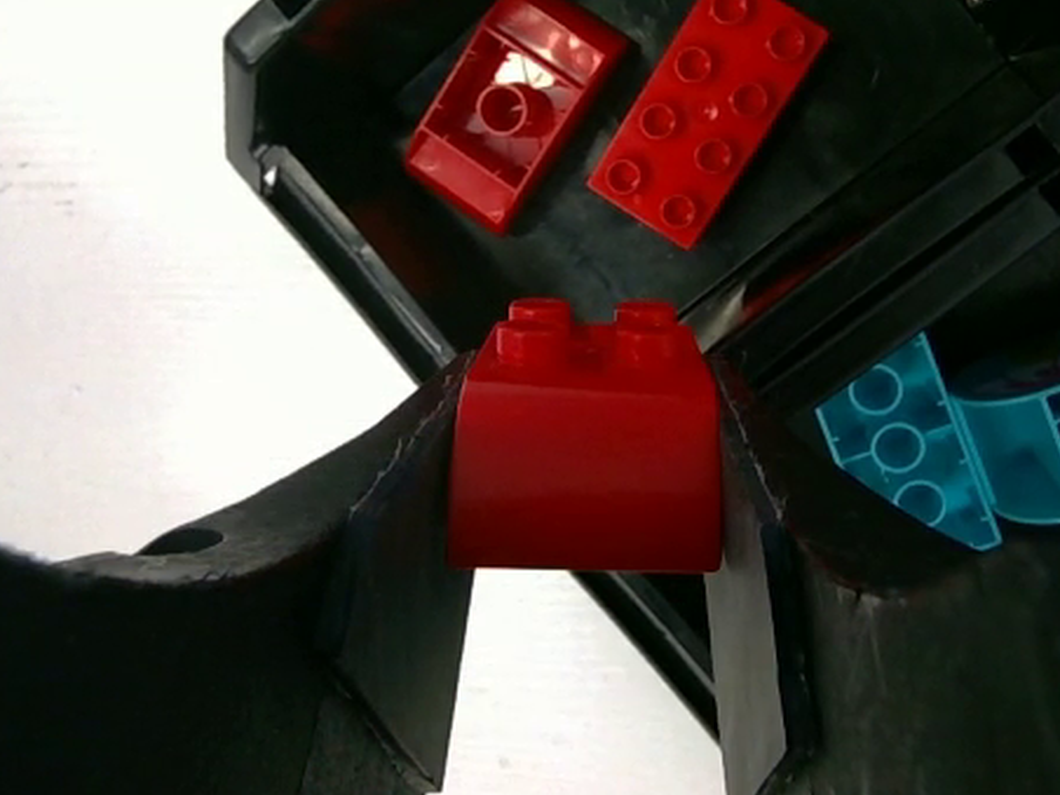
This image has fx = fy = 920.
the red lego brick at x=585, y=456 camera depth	10.9 cm
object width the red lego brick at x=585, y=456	3.2 cm
